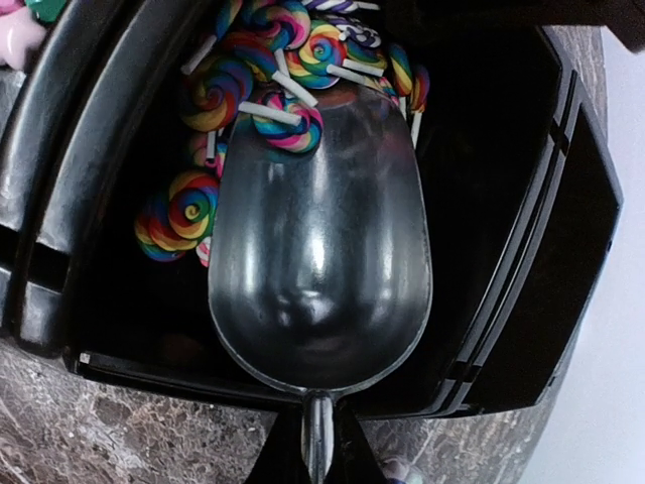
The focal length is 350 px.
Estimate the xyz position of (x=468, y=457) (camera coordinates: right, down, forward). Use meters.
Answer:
(0.167, 0.231, 0.297)

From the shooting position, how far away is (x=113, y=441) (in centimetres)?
12.7

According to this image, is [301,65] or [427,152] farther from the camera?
[427,152]

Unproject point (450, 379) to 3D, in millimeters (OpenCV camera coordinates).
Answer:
(47, 46, 105)

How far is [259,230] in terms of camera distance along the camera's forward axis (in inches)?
4.14

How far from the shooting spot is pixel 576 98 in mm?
98

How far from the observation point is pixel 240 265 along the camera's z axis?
101 mm

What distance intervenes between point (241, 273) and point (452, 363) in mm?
74

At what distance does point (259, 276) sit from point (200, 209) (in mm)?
30

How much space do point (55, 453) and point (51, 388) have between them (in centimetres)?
4.0

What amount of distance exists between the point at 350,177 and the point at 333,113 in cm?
2.5

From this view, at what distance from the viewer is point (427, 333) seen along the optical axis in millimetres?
112

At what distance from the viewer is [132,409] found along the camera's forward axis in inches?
5.13

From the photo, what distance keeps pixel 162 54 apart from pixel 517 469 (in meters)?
0.666

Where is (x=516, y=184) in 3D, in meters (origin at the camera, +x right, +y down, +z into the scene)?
(0.067, -0.019, 0.099)

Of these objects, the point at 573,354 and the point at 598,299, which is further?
the point at 573,354

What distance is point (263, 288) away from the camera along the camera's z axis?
10.0cm

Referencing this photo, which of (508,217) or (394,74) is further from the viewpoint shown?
(394,74)

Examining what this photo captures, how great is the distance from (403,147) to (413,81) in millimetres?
33

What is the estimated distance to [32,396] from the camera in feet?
0.348

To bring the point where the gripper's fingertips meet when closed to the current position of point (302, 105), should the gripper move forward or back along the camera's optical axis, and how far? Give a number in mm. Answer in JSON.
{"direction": "forward", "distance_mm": 18}

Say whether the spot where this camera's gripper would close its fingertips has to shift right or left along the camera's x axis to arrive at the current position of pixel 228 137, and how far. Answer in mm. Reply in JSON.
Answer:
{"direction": "left", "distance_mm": 29}

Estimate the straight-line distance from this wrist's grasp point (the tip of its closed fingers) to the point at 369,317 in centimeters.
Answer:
3.5

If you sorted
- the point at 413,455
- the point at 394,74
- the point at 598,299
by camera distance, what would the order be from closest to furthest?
1. the point at 394,74
2. the point at 413,455
3. the point at 598,299

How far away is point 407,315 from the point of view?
0.328 feet

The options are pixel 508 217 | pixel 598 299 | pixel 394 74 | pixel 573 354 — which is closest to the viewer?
pixel 508 217

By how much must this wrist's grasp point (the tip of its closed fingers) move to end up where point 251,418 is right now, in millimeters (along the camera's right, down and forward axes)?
(-32, 39, 67)
